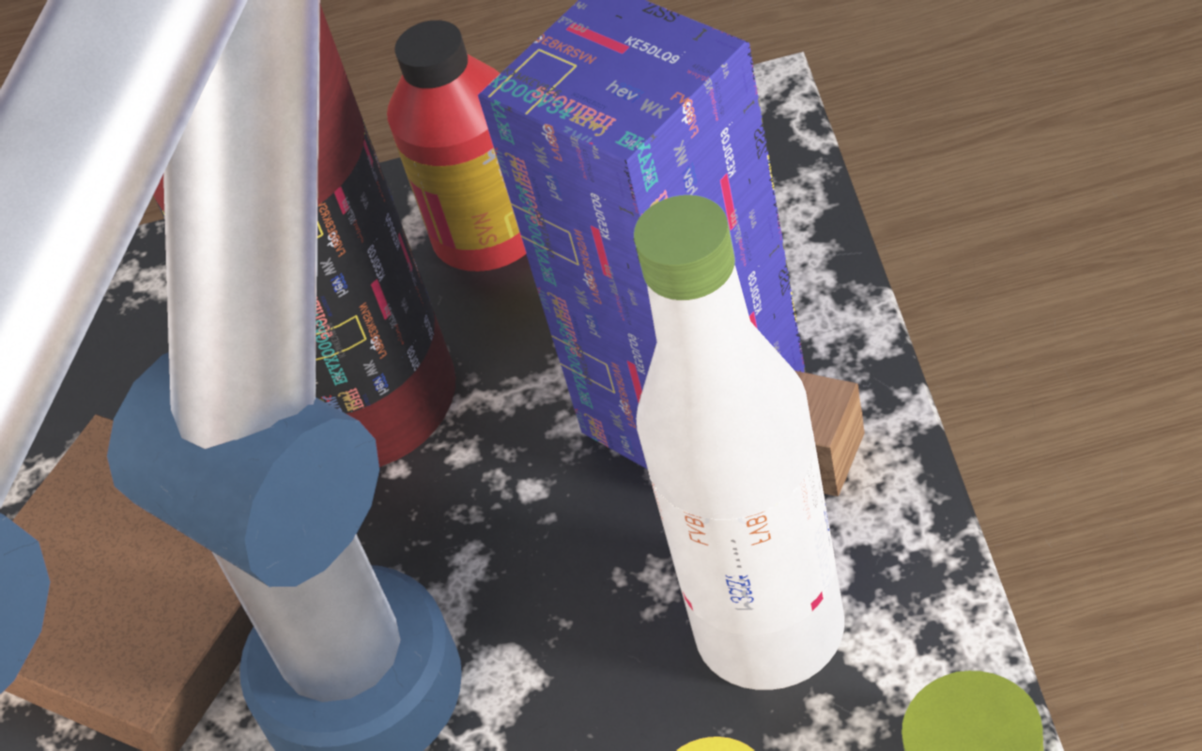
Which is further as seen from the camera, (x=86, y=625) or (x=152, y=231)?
(x=152, y=231)

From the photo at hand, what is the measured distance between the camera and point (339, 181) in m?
0.82

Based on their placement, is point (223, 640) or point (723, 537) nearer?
point (723, 537)

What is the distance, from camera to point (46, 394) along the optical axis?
54.8 cm

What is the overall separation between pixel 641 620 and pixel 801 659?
0.07 metres

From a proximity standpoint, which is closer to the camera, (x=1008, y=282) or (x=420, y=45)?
(x=420, y=45)

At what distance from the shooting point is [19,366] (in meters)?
0.54

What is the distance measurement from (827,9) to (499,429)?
1.18m

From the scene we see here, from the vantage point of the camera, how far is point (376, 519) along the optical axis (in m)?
0.91

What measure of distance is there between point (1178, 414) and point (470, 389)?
0.87m

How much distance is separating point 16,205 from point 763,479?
0.28 metres

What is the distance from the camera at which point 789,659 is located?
0.81 m

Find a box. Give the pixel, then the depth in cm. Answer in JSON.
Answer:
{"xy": [616, 153], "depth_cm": 73.4}

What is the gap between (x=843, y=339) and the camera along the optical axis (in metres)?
0.93

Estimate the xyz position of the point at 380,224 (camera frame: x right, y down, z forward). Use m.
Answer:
(-0.089, -0.061, 0.853)

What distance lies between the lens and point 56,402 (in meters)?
0.99

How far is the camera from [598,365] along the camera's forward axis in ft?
2.82

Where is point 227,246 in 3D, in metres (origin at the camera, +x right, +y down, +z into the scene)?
(-0.117, -0.041, 0.665)
